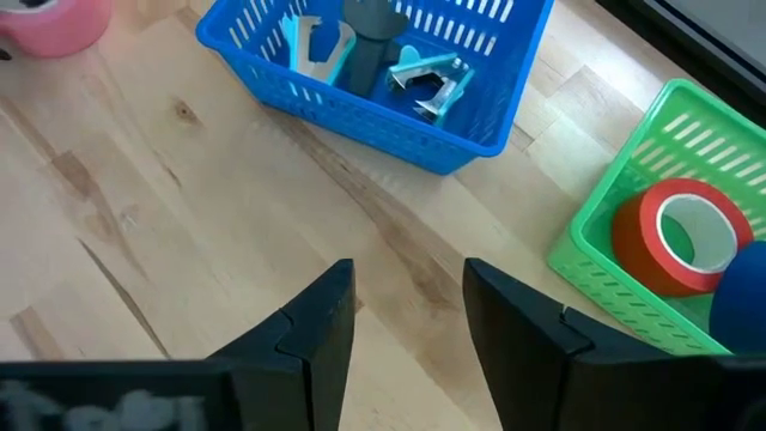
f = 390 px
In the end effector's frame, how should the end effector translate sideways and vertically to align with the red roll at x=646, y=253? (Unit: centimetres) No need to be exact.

Right by 12 centimetres; down by 3 centimetres.

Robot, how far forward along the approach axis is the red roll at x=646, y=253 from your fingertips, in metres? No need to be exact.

Approximately 0.08 metres.

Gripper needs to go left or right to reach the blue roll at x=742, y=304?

Right.

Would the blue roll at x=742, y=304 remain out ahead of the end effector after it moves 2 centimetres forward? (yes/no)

Yes.

